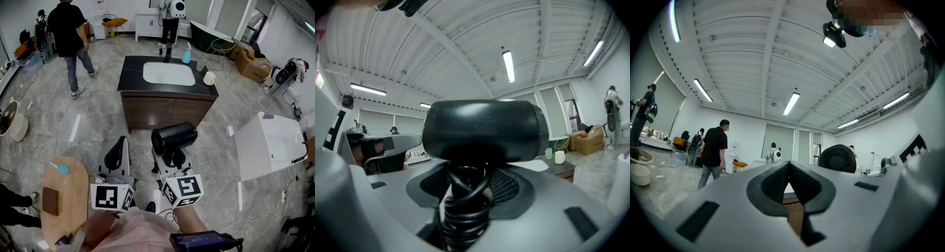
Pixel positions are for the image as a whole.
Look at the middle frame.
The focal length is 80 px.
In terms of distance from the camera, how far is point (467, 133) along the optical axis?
0.069 m

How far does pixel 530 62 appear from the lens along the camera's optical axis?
4.454 ft

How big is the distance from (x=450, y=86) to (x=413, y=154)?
379.0 cm

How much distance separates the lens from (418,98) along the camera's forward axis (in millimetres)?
2734

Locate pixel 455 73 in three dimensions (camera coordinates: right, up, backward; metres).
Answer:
(-0.467, 1.429, -1.911)

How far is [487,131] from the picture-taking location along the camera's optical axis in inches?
2.68

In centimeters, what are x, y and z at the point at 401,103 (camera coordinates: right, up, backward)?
(-324.9, 96.6, -278.5)

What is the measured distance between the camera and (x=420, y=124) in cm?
406.5

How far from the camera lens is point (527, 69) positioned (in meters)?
1.867

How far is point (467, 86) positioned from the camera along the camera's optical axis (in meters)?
2.560

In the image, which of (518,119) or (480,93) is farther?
(480,93)

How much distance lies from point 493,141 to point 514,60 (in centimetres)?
254.8

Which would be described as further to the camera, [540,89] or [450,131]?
[540,89]

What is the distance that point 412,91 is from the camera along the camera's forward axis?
2.028 metres

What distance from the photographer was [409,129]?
3.518 metres

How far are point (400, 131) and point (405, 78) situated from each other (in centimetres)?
281.6

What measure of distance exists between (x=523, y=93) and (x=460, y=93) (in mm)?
2599

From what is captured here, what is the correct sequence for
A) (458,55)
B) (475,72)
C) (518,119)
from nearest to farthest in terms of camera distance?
(518,119) → (458,55) → (475,72)

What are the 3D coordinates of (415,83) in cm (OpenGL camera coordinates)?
(-170.1, 126.4, -188.7)

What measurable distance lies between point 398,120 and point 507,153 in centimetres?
480.9

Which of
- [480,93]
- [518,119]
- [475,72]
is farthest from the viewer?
[480,93]

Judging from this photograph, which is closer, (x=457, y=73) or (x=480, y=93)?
(x=457, y=73)

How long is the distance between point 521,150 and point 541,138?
0.026 metres
